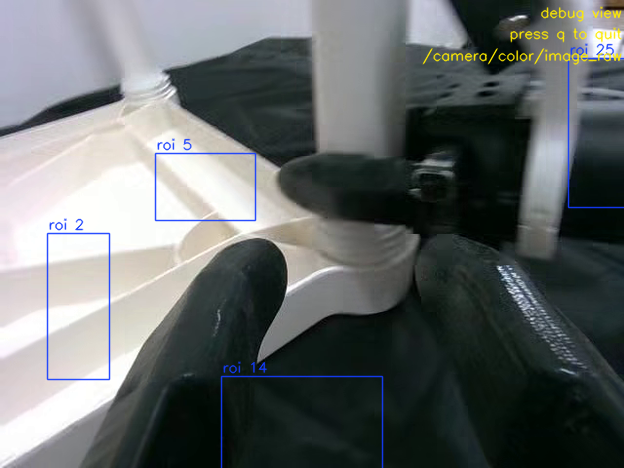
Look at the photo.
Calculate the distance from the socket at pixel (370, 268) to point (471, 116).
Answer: distance from the socket at pixel (370, 268) to point (471, 116) is roughly 7.9 centimetres
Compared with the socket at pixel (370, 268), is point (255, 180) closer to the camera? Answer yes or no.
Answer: No.
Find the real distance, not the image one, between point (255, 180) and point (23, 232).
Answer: Between point (255, 180) and point (23, 232), the distance is 16.8 centimetres.
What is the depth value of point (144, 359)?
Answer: The depth at point (144, 359) is 6.1 centimetres.
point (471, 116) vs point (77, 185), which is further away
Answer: Seen from the camera, of point (471, 116) and point (77, 185) the further one is point (77, 185).
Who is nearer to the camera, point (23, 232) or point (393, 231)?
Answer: Weighing point (23, 232) against point (393, 231) for camera distance, the nearer is point (393, 231).
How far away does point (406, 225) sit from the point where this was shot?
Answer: The z-distance from the camera to point (406, 225) is 14.3 centimetres.
